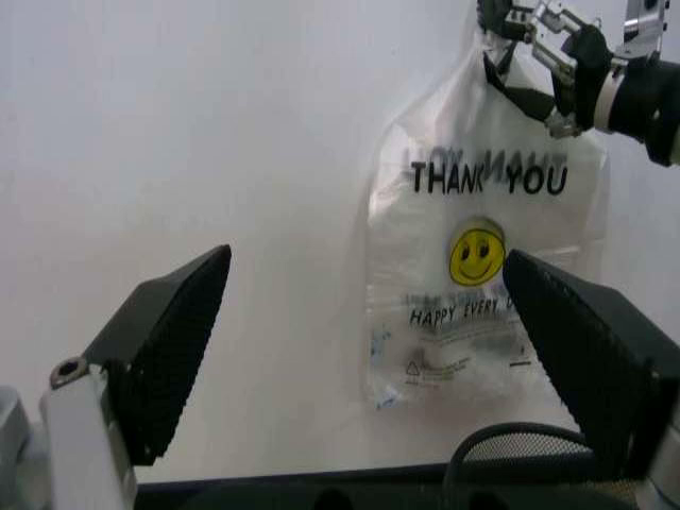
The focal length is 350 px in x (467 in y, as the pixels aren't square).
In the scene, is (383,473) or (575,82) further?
(383,473)

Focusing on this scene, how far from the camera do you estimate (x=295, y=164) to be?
1.523 feet

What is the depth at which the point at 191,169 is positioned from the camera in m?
0.46

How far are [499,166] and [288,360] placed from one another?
0.37m

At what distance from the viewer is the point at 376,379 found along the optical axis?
490 millimetres

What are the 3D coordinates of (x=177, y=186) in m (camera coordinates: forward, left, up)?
(0.458, 0.215, 0.071)

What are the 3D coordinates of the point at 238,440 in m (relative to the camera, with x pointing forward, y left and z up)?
(0.559, 0.164, -0.224)

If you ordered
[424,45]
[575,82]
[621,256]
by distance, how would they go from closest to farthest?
[575,82]
[424,45]
[621,256]

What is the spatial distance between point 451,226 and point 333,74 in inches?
8.38

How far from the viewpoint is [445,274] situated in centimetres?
46.1

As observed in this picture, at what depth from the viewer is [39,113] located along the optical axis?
1.388ft

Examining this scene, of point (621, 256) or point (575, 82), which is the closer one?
point (575, 82)

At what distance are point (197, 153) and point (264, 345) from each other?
0.746 ft

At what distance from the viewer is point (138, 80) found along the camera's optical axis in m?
0.42

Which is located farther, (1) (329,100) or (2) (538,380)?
(2) (538,380)

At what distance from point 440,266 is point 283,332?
0.786ft

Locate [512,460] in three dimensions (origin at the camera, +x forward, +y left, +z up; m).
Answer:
(0.614, -0.311, -0.273)

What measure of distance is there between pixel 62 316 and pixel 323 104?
0.43m

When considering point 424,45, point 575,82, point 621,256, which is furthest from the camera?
point 621,256

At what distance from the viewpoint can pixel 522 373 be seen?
0.54 meters

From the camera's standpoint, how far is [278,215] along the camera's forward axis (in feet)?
1.57

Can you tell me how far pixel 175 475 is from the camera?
56.6 centimetres

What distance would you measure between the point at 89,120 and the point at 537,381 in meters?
0.69
